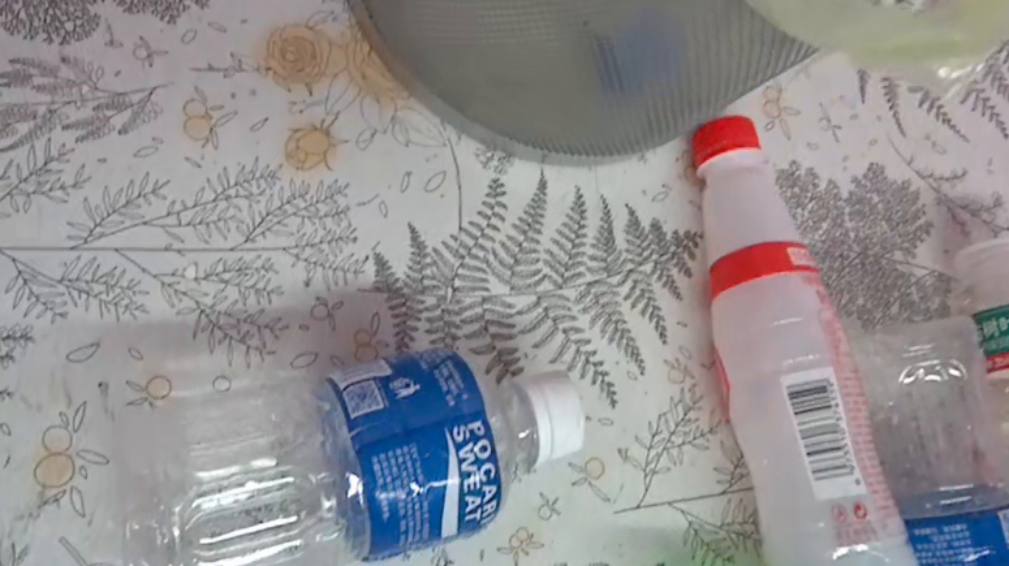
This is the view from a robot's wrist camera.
How must the blue-labelled bottle near x=279, y=480 translate in the camera frame (left/right, up/down, forward/back) to arrive where the blue label near x=418, y=427 is?
=> Right by 0.056 m, up by 0.029 m, back by 0.042 m
Is the blue label near x=418, y=427 narrow enough for the jaws at an opening of 0.02 m?
=> No
